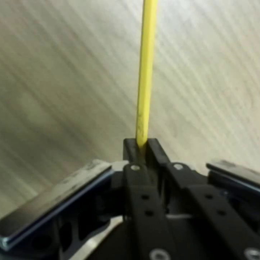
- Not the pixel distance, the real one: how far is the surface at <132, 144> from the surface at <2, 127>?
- 18.0 centimeters.
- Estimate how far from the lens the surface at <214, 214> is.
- 9.2 centimeters.
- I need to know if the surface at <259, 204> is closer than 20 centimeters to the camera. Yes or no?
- Yes.
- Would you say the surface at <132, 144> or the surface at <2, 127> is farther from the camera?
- The surface at <2, 127>.
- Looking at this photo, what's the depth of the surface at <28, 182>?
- 30.7 centimeters.
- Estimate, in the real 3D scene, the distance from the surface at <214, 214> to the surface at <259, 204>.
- 3.1 centimeters.
